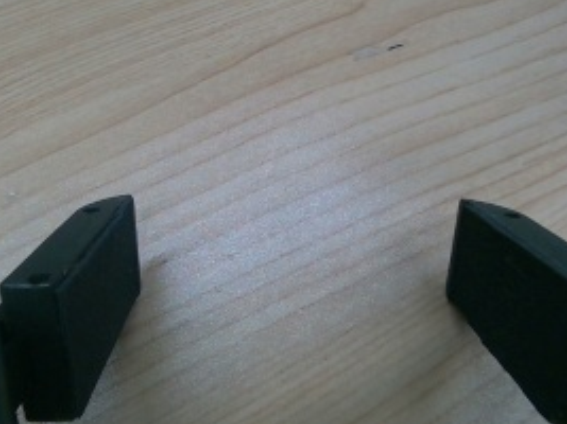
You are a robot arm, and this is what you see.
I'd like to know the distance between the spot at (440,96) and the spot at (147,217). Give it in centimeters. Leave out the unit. 9.0
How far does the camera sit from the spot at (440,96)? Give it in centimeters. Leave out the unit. 13.7
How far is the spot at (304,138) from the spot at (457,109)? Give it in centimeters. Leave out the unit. 4.6
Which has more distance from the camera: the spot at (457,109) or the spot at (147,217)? spot at (457,109)
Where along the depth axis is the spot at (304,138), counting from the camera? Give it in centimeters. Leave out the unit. 12.6
